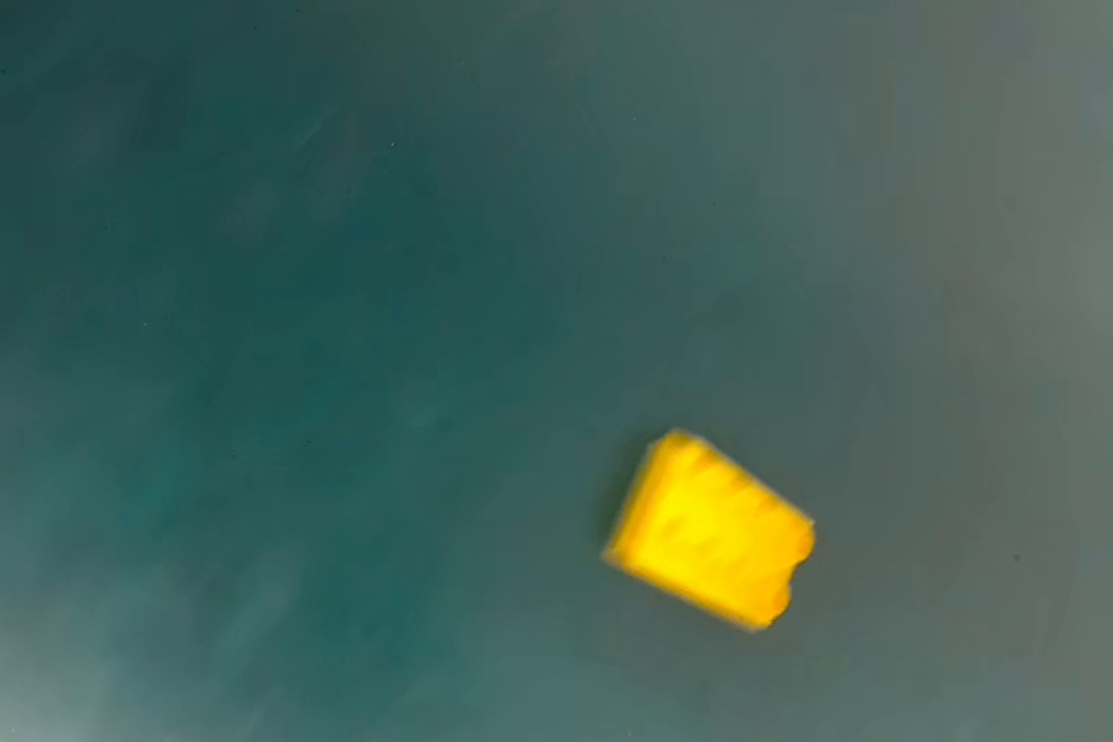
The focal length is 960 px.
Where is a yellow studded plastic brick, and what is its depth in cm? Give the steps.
Pixel: (716, 537)
Edge pixels: (684, 598), (745, 471)
Size in pixels = sqrt((745 - 684)^2 + (598 - 471)^2) = 141 px
True size: about 3.6 cm
Distance = focal length * true size / size in pixels = 960 * 3.6 / 141 = 24.5 cm
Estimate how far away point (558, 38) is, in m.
0.209
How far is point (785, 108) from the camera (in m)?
0.258
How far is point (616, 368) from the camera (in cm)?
23.7
